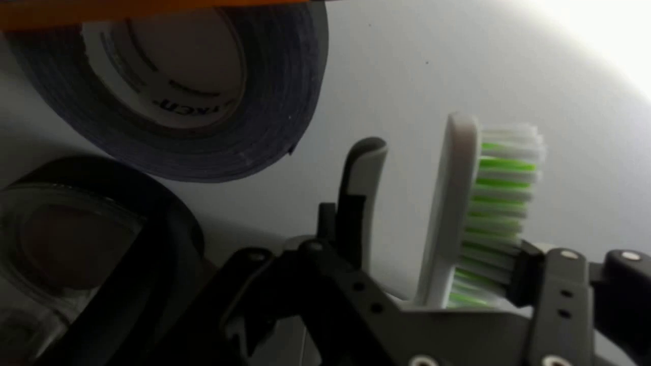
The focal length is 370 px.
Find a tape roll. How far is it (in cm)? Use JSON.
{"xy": [203, 153], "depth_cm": 20.6}
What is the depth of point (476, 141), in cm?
12.2
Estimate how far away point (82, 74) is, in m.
0.19
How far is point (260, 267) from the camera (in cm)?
11.1
